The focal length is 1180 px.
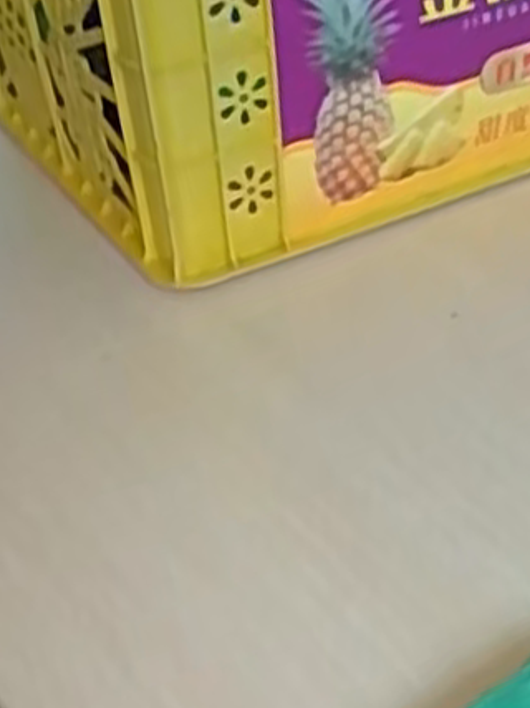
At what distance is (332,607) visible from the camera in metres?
0.485

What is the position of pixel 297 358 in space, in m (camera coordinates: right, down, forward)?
(0.017, 0.003, 0.633)

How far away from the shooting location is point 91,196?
2.692 feet

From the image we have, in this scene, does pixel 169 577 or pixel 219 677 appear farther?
pixel 169 577

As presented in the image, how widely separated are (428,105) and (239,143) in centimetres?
13.3

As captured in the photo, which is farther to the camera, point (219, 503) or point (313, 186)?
point (313, 186)

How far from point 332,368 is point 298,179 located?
0.514 feet

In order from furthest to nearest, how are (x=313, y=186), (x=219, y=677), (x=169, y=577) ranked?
(x=313, y=186) → (x=169, y=577) → (x=219, y=677)

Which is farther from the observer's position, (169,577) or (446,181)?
(446,181)

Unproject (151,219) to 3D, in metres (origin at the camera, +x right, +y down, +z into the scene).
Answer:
(-0.068, -0.080, 0.713)

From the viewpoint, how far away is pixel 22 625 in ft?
1.681

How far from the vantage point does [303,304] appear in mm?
681

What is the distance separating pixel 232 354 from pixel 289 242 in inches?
4.90

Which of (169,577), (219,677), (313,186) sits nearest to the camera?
(219,677)

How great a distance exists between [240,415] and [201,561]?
0.097m

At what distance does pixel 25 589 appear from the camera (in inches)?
21.00

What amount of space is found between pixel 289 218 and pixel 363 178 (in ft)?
0.184

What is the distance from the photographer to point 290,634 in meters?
0.476

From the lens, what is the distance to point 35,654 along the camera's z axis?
1.634 ft

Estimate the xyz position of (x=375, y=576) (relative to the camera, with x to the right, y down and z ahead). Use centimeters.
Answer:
(4.6, 9.3, 49.2)

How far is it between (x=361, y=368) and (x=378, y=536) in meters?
0.125

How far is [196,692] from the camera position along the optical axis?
461mm

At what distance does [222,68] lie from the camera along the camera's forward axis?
0.657 metres
